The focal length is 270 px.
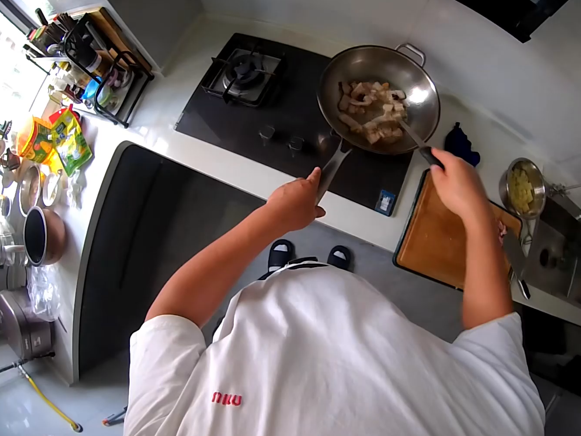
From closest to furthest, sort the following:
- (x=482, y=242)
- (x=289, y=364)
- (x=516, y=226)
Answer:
(x=289, y=364) → (x=482, y=242) → (x=516, y=226)

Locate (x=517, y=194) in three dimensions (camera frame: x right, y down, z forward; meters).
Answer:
(0.771, -0.078, 0.667)

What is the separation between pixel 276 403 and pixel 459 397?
169mm

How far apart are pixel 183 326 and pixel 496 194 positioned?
93.0 centimetres

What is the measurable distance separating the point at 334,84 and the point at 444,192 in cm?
42.1

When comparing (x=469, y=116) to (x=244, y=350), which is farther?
(x=469, y=116)

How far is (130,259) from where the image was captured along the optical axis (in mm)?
1152

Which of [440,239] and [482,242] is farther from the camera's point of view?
[440,239]

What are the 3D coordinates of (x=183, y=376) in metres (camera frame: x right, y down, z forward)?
(-0.118, 0.164, 0.227)

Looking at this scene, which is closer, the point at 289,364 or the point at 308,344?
the point at 289,364

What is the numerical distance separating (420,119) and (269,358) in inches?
26.43

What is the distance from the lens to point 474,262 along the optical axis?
34.6 centimetres

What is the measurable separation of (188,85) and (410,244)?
89.4 centimetres

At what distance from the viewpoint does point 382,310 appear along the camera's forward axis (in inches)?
12.63

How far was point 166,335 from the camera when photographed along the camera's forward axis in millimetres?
288

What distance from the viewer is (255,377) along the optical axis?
217 millimetres

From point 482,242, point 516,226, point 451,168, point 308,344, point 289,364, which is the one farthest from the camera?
point 516,226

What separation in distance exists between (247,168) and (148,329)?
129.5 cm

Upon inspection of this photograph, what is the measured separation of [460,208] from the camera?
1.156ft

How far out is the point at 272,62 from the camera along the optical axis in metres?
0.803

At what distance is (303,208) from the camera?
17.73 inches

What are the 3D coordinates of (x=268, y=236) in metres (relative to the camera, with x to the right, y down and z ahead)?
(-0.035, 0.029, 0.420)

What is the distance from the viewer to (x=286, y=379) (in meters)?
0.215
